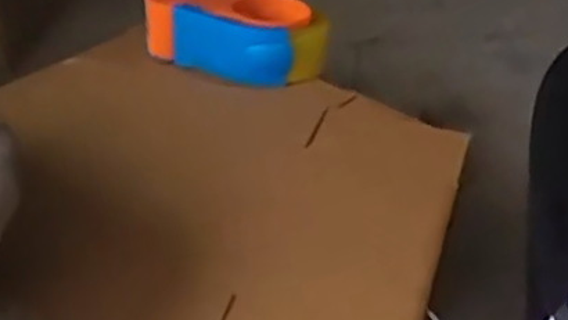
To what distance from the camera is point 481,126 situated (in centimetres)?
103.1

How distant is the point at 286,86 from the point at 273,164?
114 millimetres

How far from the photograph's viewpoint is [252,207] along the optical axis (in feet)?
2.167

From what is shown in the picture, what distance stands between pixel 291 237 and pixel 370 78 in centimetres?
63.2

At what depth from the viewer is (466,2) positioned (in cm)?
130.8

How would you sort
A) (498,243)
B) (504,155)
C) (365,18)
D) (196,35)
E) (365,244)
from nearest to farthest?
(365,244), (196,35), (498,243), (504,155), (365,18)

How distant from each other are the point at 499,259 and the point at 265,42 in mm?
327

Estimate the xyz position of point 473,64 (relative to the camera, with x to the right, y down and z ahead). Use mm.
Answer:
(279, -141, 1242)

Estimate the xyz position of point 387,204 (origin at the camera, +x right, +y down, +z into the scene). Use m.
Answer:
(0.081, 0.035, 0.666)

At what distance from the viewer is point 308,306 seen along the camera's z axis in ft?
1.918

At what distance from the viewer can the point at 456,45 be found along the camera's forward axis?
1303 millimetres

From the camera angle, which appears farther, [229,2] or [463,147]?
[229,2]

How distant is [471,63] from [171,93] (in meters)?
0.623

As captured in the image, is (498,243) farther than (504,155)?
No

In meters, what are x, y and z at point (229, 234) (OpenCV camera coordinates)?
(-0.041, 0.056, 0.637)

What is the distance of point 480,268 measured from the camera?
2.776 ft

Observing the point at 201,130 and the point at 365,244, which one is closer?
the point at 365,244

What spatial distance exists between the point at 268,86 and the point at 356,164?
12.8 cm

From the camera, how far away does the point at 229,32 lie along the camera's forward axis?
756mm

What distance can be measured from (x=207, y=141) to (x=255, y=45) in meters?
0.105

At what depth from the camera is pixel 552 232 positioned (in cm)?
44.5

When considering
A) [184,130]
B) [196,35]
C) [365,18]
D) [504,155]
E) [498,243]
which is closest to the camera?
[184,130]

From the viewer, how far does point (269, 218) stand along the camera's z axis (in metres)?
0.655
